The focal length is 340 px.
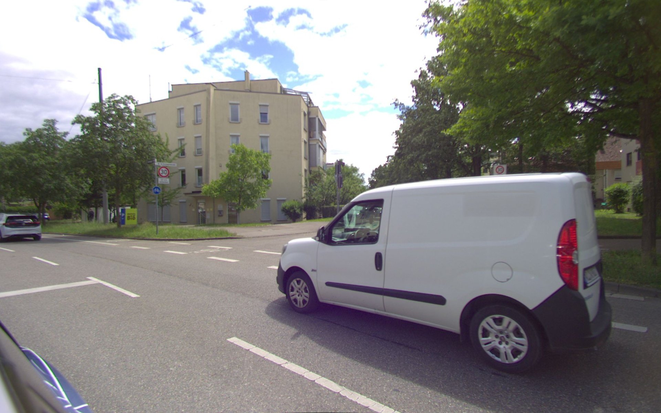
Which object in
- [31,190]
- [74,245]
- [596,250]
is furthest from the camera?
[31,190]

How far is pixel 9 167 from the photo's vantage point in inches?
1123

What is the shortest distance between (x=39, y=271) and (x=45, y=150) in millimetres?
27272

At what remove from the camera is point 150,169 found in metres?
20.8

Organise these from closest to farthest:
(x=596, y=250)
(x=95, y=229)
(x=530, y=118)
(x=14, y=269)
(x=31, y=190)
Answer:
(x=596, y=250)
(x=530, y=118)
(x=14, y=269)
(x=95, y=229)
(x=31, y=190)

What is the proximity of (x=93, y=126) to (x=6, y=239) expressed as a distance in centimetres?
738

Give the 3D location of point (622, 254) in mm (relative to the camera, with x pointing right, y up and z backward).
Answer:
(2188, -352, -2531)

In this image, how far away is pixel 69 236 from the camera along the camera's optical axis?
22613mm

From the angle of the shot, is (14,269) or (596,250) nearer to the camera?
(596,250)

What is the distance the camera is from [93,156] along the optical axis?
2049 cm

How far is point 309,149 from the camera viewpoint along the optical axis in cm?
3774

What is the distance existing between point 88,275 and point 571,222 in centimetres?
959

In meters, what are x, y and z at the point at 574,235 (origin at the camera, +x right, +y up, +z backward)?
(1.99, -0.23, -2.75)

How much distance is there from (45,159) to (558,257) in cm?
3766

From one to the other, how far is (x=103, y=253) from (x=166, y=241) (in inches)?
148

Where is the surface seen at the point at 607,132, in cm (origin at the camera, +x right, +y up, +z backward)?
(801, 202, -976)

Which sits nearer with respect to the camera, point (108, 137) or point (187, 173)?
point (108, 137)

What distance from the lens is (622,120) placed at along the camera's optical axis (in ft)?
31.3

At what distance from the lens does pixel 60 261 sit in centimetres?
1071

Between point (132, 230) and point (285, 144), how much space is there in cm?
1608

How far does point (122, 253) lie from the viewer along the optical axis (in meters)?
12.8

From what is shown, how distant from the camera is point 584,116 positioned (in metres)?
8.76

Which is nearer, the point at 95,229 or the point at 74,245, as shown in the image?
the point at 74,245
